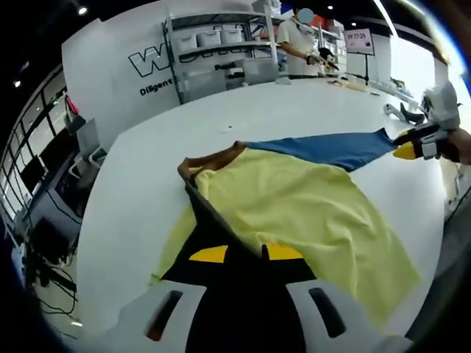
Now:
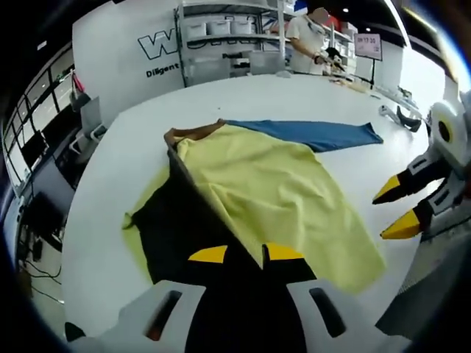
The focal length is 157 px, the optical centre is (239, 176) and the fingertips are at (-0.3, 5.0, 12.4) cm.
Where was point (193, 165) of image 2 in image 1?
[223, 205]
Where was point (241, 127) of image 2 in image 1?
[264, 150]
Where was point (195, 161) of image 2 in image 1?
[223, 199]
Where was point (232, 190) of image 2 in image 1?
[282, 236]
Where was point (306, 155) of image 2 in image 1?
[342, 178]
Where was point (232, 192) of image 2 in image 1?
[282, 239]
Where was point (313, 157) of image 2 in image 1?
[349, 180]
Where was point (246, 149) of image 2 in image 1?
[279, 179]
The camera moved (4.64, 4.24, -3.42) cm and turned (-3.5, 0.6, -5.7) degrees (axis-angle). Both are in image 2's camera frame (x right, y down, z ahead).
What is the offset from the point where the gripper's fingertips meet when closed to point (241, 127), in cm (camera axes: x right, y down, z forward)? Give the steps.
Same point in image 1: (264, 150)
Lens distortion: small
Corrected for the turn = (264, 150) rotated by (3.5, -0.6, 5.7) degrees = (266, 143)
Parallax in x = 266 - 241 = 25 px
Pixels from centre = 266 - 239 = 27 px
Depth = (focal length * move right - pixels from centre * move ahead) / parallax = (157 * 4.64 - 27 * (-3.42)) / 25 = (728.48 - (-92.34)) / 25 = 820.82 / 25 = 32.8 cm
Right of the camera ≈ 0.5 cm
Down from the camera ≈ -10.5 cm
Offset = (right, down, depth) - fingertips = (0.5, -10.5, 32.8) - (-0.3, 5.0, 12.4) = (0.8, -15.5, 20.4) cm
Would closing now pinch that exact spot? no
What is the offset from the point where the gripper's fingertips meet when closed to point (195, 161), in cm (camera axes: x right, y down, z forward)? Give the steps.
Same point in image 1: (223, 199)
Lens distortion: small
Corrected for the turn = (223, 199) rotated by (3.5, -0.6, 5.7) degrees = (220, 188)
Parallax in y = 188 - 161 = 27 px
Pixels from centre = 188 - 176 = 12 px
Depth = (focal length * move down - pixels from centre * move ahead) / parallax = (157 * 4.24 - 12 * (-3.42)) / 27 = (665.68 - (-41.04)) / 27 = 706.72 / 27 = 26.2 cm
Right of the camera ≈ -7.6 cm
Down from the camera ≈ -2.5 cm
Offset = (right, down, depth) - fingertips = (-7.6, -2.5, 26.2) - (-0.3, 5.0, 12.4) = (-7.3, -7.5, 13.8) cm
Would closing now pinch that exact spot? no
